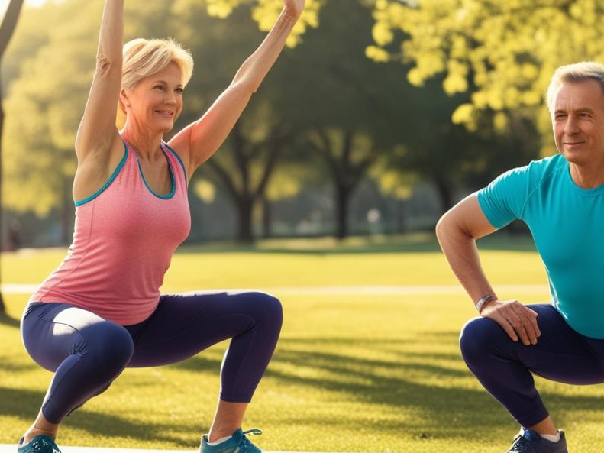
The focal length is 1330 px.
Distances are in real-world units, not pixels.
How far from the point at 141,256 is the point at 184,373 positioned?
6009 mm

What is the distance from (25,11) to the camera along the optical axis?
67.0 m

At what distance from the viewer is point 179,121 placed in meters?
50.0

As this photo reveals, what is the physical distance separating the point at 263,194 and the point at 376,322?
49.5 metres

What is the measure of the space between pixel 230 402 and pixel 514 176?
1.59 metres

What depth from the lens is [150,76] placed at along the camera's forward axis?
5.65m

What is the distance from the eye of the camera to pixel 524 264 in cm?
3758

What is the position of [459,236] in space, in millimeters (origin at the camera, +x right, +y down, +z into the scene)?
(677, 43, 5725)

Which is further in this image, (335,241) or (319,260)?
(335,241)

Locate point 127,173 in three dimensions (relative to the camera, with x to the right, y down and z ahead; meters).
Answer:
(-0.72, -0.22, 5.52)

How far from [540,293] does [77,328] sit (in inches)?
714

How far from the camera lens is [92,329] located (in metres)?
5.33

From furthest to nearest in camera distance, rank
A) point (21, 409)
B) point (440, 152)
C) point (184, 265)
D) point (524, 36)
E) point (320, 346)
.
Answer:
point (440, 152) > point (184, 265) > point (524, 36) > point (320, 346) > point (21, 409)

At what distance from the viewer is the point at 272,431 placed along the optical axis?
25.3ft

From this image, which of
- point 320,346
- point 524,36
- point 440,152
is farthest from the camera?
point 440,152

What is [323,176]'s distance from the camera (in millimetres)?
69444

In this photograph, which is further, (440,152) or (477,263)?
(440,152)

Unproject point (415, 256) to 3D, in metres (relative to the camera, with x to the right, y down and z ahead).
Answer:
(3.74, 0.99, 44.06)

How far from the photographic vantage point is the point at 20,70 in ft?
235

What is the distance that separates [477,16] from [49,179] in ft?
123

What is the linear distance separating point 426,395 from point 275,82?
145 ft

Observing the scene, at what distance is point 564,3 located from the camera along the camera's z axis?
882 inches

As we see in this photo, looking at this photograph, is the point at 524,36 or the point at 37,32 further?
the point at 37,32
